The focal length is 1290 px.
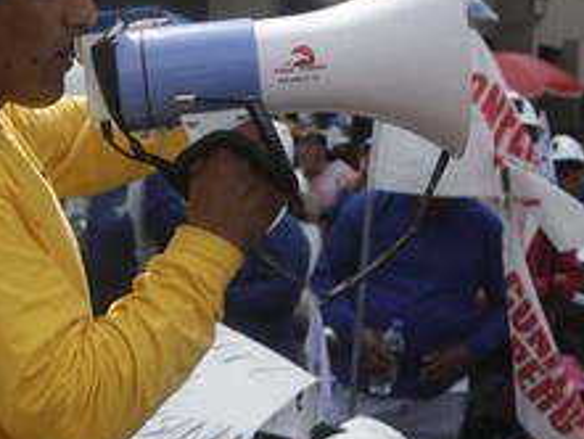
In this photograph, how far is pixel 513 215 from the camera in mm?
3531

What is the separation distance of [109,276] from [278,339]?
0.81 metres

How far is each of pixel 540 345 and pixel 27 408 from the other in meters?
1.72

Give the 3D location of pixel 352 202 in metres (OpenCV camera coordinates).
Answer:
(0.25, -0.07, 5.31)

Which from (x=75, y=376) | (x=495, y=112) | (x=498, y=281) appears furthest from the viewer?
(x=498, y=281)

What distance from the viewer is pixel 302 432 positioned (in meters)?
3.84

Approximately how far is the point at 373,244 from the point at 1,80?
357cm

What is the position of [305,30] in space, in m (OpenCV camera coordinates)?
(0.02, -0.25, 1.77)

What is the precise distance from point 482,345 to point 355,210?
75 cm

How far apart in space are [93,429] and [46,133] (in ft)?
2.39

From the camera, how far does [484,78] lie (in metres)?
3.72

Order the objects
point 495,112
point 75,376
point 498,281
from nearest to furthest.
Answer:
point 75,376 < point 495,112 < point 498,281

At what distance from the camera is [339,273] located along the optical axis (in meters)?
5.28

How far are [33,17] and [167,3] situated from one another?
17939 mm

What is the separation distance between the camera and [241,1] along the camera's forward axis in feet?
61.8

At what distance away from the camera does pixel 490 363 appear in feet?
16.8

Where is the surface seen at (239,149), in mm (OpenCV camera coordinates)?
(-70, -91, 1693)

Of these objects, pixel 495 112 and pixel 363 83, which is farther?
pixel 495 112

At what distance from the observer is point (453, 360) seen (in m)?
4.95

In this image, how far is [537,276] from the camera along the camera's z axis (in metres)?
5.32

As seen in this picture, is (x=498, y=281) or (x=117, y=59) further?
(x=498, y=281)

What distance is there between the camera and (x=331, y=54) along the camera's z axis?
5.80ft

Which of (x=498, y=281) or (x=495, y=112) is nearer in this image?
(x=495, y=112)
